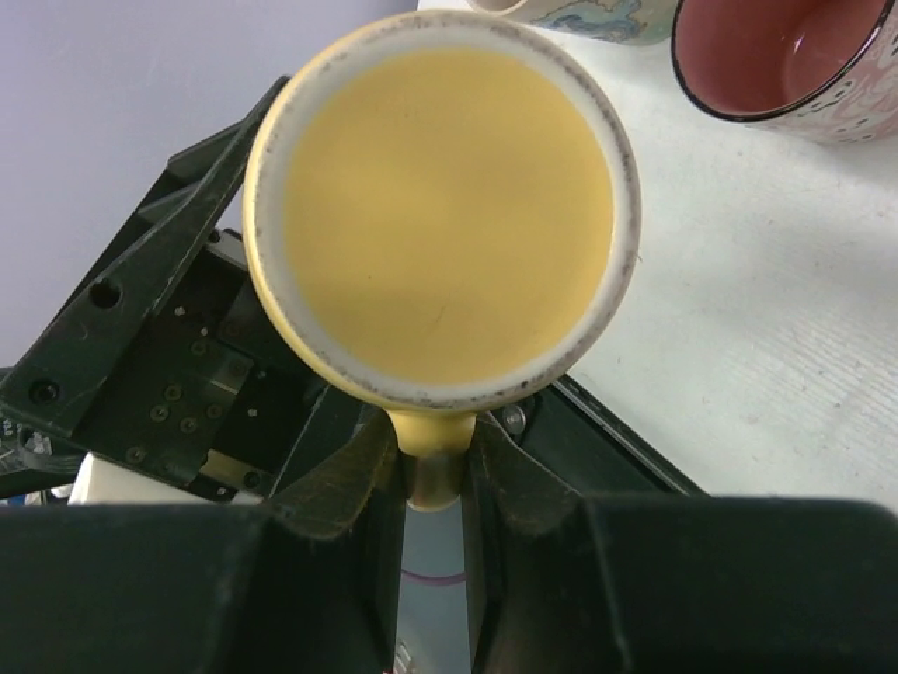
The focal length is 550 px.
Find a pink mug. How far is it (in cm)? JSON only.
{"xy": [806, 69], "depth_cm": 30.5}
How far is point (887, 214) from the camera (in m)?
0.290
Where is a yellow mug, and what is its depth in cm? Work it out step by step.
Location: (441, 190)
Edges: (319, 55), (564, 371)
Size in the image = sqrt((564 - 319)^2 + (371 - 55)^2) = 400 px
True size ≈ 6.0 cm
Depth = focal length * true size / size in the image = 550 * 6.0 / 400 = 8.2 cm
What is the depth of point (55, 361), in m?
0.158
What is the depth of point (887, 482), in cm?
30.4
